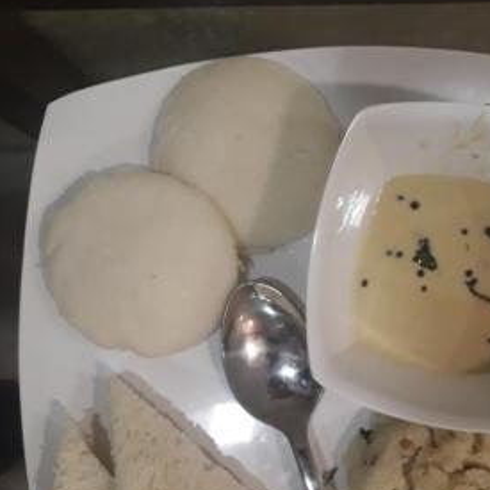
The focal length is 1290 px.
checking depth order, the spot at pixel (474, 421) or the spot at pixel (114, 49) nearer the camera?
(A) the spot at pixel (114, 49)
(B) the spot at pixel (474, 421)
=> B
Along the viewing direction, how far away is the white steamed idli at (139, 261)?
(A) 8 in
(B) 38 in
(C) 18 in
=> C
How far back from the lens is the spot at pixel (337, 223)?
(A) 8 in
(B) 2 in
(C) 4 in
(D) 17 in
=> D
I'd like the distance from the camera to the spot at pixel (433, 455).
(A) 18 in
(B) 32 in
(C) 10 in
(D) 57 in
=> A
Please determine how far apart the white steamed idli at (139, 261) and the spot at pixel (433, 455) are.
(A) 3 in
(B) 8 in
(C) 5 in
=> C
